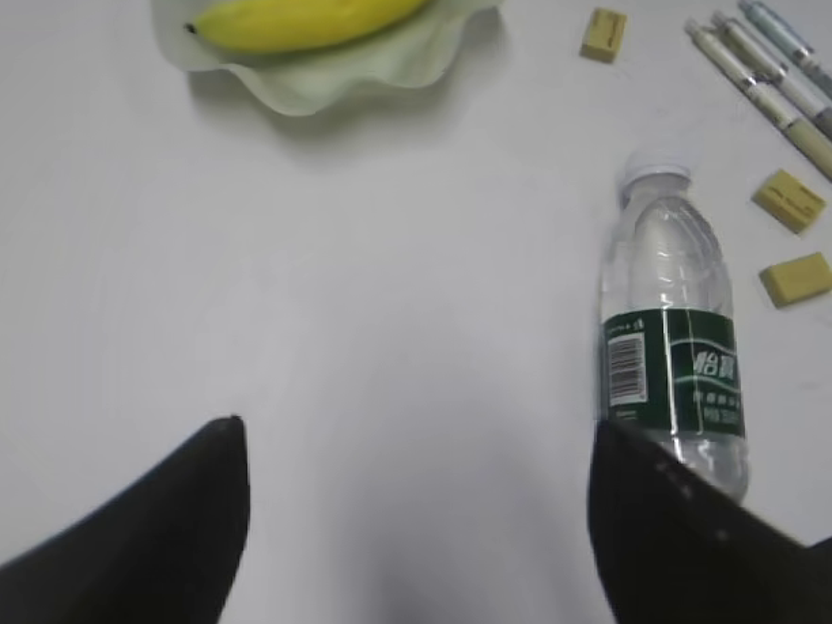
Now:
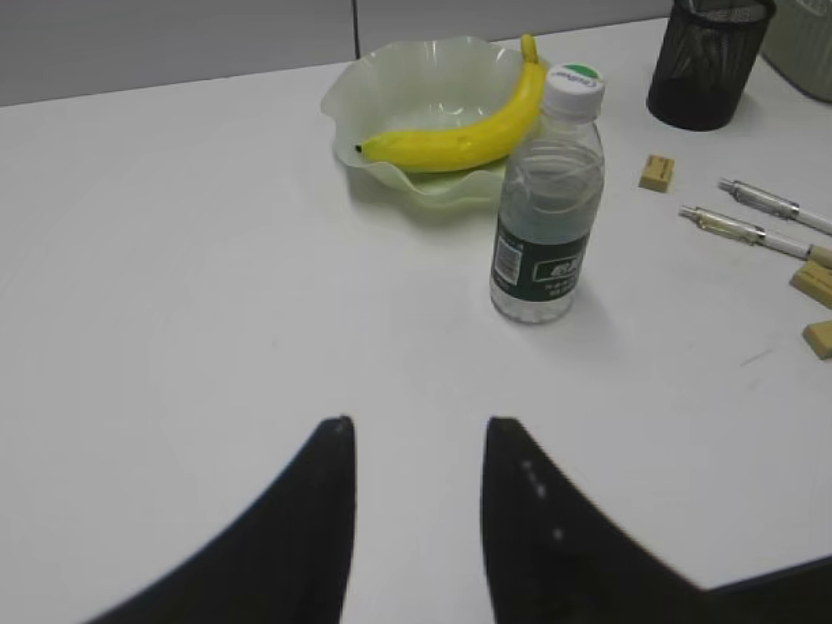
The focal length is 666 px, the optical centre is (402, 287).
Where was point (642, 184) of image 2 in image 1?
[584, 52]
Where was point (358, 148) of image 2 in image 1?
[190, 29]
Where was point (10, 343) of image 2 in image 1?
out of view
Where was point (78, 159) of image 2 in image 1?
out of view
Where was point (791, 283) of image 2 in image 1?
[754, 200]
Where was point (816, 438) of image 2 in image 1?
[763, 420]
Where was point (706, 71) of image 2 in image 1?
out of view
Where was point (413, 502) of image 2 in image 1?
[308, 559]
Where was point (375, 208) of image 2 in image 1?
[231, 112]
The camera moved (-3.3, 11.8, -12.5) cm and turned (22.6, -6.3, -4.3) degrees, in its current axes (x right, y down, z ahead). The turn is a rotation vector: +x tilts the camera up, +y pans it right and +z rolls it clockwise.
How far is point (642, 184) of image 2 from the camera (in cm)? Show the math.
In image 1: (584, 52)
Lens distortion: small
Without the rotation = (584, 52) rotated by (-22.6, 6.3, 4.3) degrees = (661, 337)
Parallax in y = 337 - 184 = 153 px
Pixels from centre = 337 - 287 = 50 px
Depth = (focal length * move down - pixels from centre * move ahead) / parallax = (666 * 11.8 - 50 * (-12.5)) / 153 = (7858.8 - (-625)) / 153 = 8483.8 / 153 = 55.4 cm
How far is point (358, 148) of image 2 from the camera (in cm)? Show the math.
In image 1: (190, 29)
Lens distortion: small
Without the rotation = (190, 29) rotated by (-22.6, 6.3, 4.3) degrees = (289, 296)
Parallax in y = 296 - 148 = 148 px
Pixels from centre = 296 - 287 = 9 px
Depth = (focal length * move down - pixels from centre * move ahead) / parallax = (666 * 11.8 - 9 * (-12.5)) / 148 = (7858.8 - (-112.5)) / 148 = 7971.3 / 148 = 53.9 cm
